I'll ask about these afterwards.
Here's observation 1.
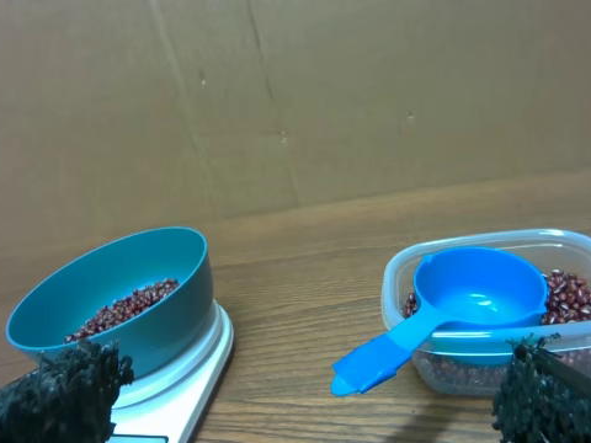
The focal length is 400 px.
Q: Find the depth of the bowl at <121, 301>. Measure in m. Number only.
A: 0.412
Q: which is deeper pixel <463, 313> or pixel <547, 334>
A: pixel <463, 313>
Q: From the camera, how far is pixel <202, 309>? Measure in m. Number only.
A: 0.341
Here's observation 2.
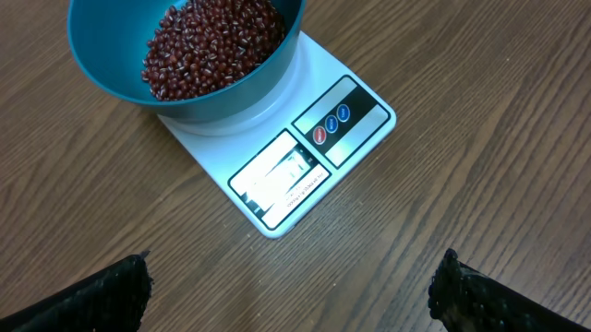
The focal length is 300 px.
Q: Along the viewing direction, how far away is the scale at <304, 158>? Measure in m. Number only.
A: 0.249
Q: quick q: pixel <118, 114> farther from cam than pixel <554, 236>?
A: yes
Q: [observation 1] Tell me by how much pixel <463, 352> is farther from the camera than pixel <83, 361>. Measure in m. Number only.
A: 0.152
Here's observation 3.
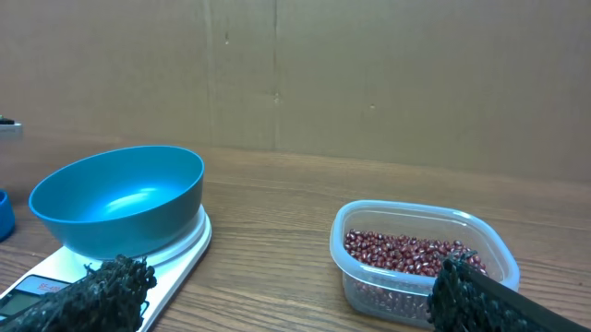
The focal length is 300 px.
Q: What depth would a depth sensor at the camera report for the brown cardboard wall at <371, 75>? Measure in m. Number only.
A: 0.550
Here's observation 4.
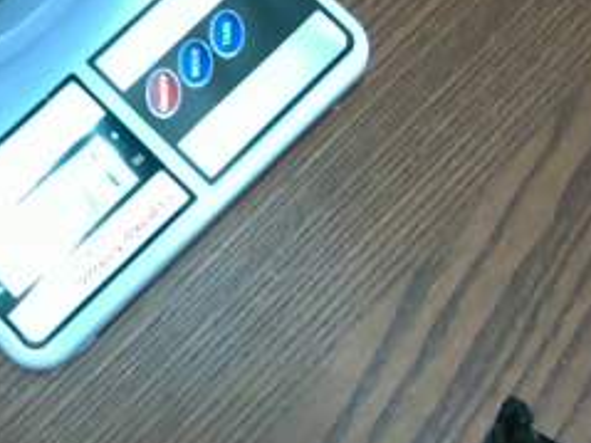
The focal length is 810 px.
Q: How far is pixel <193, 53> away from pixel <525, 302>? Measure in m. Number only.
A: 0.127
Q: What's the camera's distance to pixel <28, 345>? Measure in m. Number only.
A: 0.227
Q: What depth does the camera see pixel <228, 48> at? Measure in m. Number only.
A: 0.255
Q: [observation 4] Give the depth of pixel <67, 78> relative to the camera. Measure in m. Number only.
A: 0.242
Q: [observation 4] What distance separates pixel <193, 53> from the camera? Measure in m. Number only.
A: 0.252
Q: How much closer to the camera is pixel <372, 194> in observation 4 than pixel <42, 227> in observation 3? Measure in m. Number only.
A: 0.132
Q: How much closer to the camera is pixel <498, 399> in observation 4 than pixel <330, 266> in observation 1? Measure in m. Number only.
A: 0.212
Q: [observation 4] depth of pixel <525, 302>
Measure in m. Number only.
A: 0.267
